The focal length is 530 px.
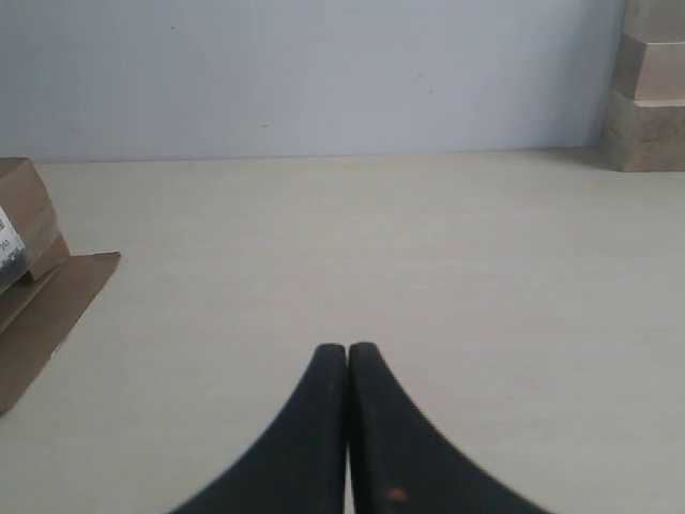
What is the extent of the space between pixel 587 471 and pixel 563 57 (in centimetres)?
48.4

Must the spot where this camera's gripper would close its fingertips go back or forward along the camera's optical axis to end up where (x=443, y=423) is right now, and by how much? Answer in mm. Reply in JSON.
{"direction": "forward", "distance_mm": 204}

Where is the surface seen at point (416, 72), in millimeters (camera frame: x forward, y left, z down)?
(630, -91, -195)

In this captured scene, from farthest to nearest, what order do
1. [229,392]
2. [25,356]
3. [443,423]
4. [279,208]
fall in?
[279,208] → [25,356] → [229,392] → [443,423]

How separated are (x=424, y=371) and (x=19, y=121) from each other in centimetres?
60.8

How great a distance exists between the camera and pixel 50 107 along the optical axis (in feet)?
2.183

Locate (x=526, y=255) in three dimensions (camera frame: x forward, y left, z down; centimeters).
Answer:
(47.4, -16.6, 1.8)

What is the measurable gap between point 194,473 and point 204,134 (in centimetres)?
47.1

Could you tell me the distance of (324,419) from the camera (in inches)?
3.31

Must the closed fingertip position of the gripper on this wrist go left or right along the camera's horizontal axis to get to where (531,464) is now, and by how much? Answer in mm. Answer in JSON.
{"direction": "right", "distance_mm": 106}

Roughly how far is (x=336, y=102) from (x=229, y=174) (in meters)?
0.159

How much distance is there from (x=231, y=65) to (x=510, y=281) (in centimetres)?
40.9

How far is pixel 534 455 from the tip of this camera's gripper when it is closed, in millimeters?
233

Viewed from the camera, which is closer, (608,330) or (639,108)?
(608,330)

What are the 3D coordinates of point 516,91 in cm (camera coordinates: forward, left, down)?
(64.0, -21.2, -17.4)

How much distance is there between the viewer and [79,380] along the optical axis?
36.6cm

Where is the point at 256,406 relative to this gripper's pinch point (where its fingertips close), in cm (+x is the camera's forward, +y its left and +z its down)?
(22.2, 5.6, 7.7)

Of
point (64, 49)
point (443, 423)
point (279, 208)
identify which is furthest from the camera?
point (64, 49)

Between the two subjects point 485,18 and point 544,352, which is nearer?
point 544,352

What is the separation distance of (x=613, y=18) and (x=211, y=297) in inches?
20.89

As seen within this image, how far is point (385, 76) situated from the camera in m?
0.634

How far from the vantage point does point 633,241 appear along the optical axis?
49.0 centimetres

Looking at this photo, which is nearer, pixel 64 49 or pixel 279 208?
pixel 279 208

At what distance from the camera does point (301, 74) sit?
0.635m

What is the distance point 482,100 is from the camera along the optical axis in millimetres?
647

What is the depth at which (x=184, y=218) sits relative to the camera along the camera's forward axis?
0.553m

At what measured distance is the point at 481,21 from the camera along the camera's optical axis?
599mm
